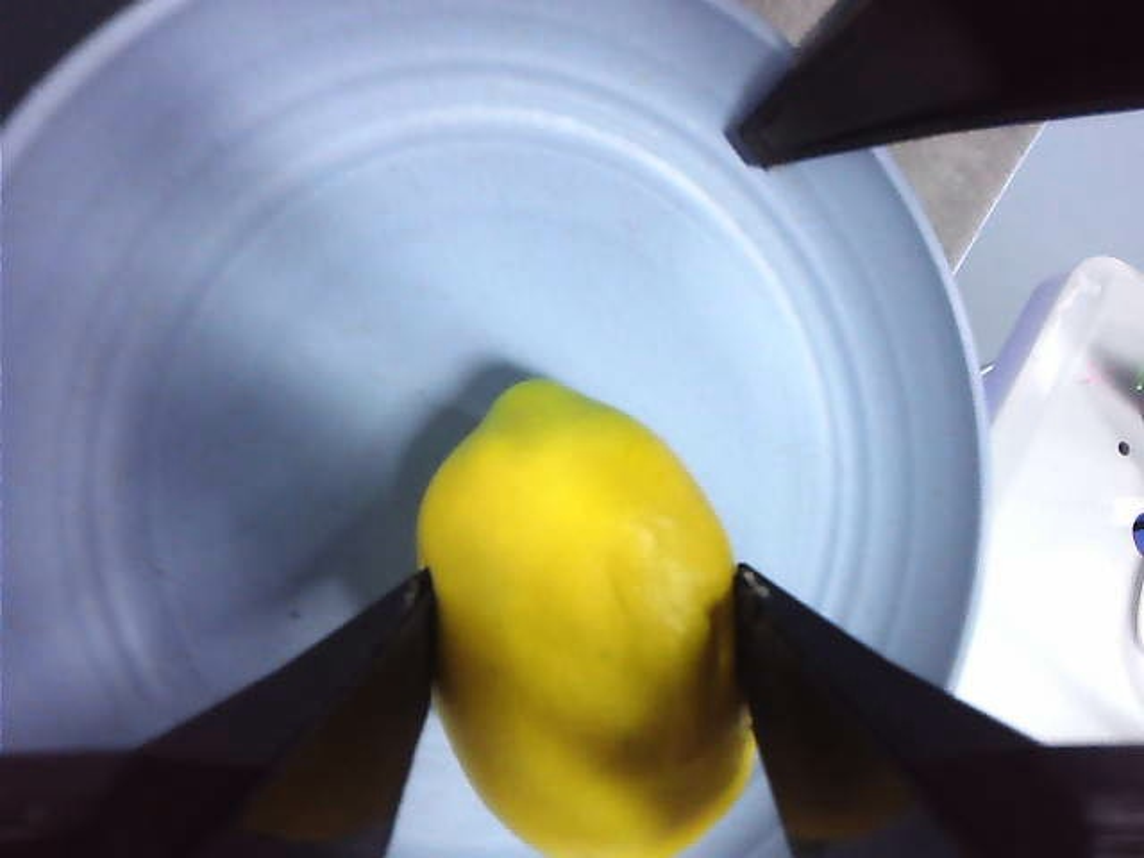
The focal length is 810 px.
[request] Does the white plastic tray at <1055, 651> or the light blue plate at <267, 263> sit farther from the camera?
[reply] The white plastic tray
